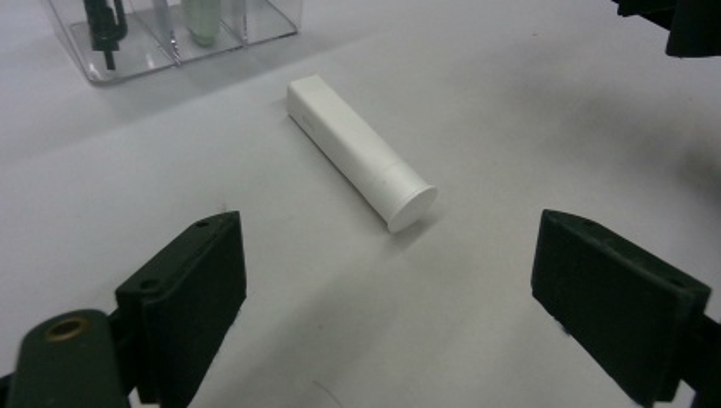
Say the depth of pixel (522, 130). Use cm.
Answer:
22.9
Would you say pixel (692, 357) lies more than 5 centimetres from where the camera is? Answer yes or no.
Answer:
Yes
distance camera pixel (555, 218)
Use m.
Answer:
0.087
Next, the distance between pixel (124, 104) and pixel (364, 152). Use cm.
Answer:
12.2
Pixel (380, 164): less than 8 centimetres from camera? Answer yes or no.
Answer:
No
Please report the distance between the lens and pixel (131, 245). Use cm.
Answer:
14.0
